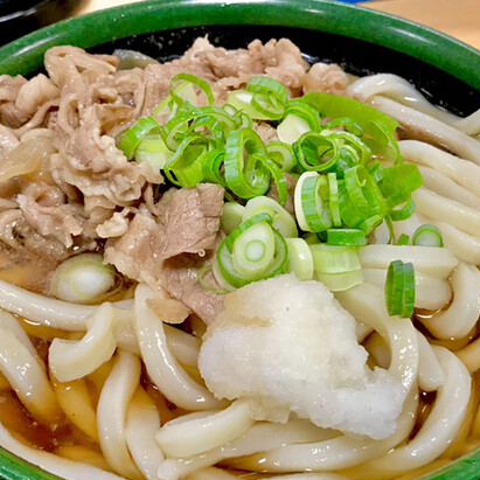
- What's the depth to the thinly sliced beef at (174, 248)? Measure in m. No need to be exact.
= 0.27
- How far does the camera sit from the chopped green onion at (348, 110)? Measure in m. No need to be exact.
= 0.30
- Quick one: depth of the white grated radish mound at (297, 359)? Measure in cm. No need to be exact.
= 24
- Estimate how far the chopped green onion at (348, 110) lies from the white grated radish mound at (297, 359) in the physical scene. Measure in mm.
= 94
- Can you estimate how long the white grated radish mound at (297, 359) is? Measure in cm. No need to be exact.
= 5
